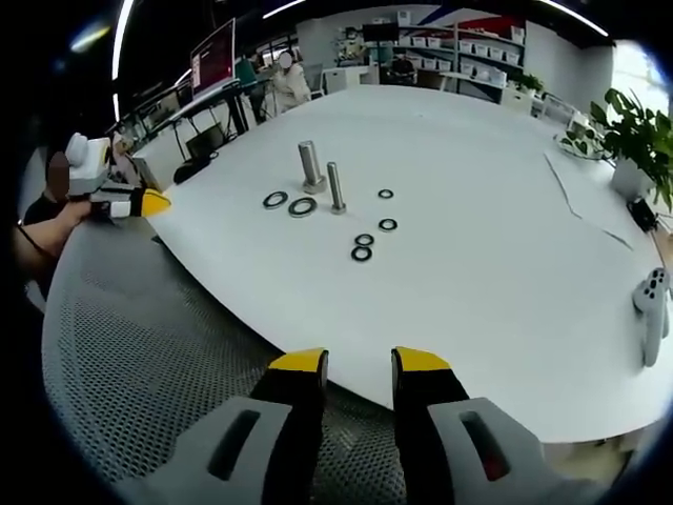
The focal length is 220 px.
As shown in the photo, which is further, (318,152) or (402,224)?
(318,152)

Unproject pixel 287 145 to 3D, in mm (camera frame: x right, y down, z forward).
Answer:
(-129, -227, 425)

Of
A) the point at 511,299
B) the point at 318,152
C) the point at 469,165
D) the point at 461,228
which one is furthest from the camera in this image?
the point at 318,152

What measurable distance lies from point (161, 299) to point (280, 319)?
17.9 cm

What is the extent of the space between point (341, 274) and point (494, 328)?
143mm

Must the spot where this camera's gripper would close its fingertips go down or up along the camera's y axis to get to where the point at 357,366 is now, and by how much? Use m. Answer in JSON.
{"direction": "down", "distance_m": 0.026}

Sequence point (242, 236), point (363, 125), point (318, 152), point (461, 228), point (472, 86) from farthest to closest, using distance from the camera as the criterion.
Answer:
point (472, 86) → point (363, 125) → point (318, 152) → point (242, 236) → point (461, 228)

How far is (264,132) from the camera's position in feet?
1.766

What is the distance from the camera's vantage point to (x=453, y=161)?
31.3 centimetres

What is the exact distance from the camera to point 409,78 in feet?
9.737

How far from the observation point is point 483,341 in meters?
0.140

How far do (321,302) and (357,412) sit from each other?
94mm

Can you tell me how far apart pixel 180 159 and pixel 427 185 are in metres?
2.126

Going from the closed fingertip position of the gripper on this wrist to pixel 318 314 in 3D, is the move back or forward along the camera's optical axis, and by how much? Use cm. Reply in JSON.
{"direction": "forward", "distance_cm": 4.8}

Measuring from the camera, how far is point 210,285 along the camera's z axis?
20.7 cm

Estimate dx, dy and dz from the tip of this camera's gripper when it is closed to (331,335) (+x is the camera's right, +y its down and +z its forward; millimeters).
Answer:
(-24, 8, 35)

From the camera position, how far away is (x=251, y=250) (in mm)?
233

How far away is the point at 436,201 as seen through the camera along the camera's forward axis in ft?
0.822

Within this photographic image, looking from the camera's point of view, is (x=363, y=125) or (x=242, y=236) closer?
(x=242, y=236)

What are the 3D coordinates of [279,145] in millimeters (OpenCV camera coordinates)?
(-151, -234, 434)

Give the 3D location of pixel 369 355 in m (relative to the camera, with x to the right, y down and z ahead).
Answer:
(0.016, 0.074, 0.149)

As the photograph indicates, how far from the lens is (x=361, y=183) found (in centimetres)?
29.0

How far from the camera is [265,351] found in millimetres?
162

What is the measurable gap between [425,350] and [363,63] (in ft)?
14.602

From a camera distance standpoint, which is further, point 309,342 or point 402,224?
point 402,224

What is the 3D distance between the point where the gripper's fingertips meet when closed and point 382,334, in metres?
0.034

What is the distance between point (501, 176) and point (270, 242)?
351 millimetres
